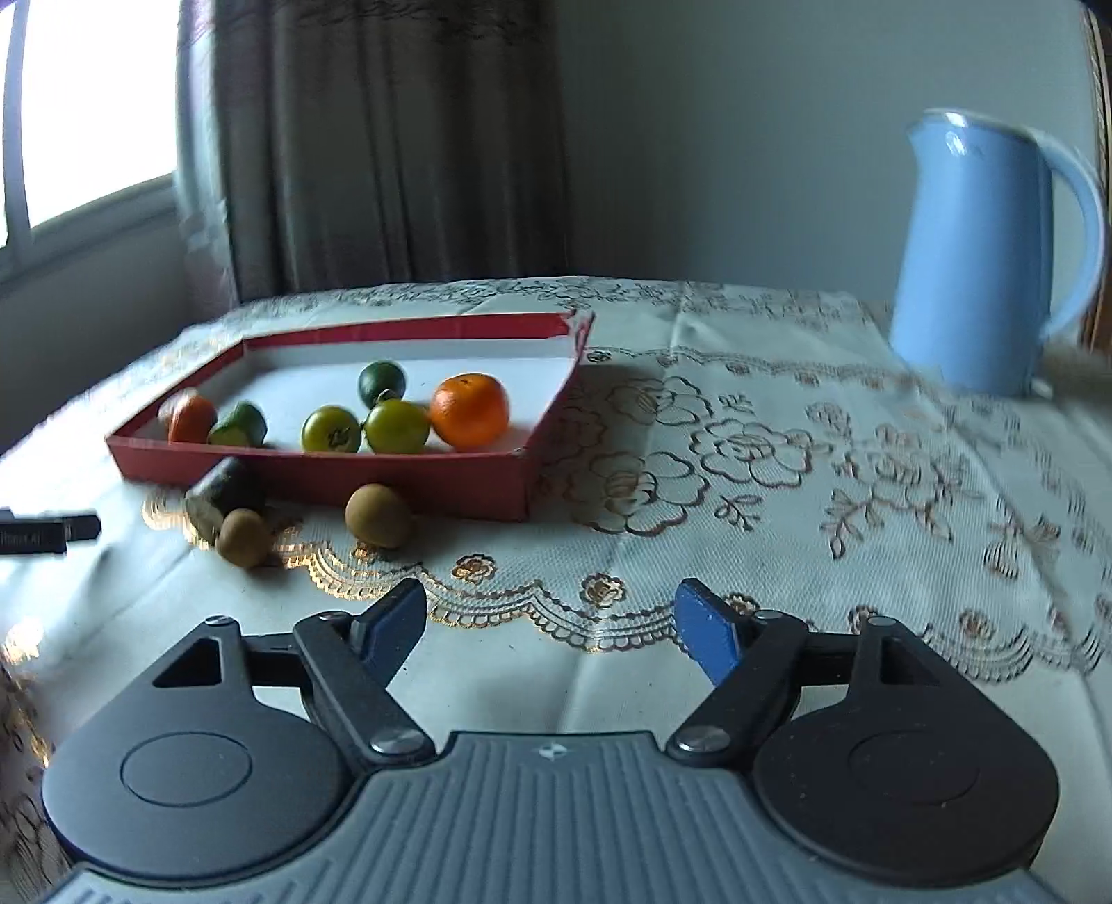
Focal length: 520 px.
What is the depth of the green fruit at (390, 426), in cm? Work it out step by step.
Real span ≈ 3.6 cm
Edge pixels: (363, 426), (429, 426)
Apparent span = 429 - 363 = 66 px
Depth = focal length × real span / apparent span = 520 × 3.6 / 66 = 28.4 cm
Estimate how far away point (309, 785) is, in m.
0.045
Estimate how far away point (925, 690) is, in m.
0.056
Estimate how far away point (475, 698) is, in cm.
15.4
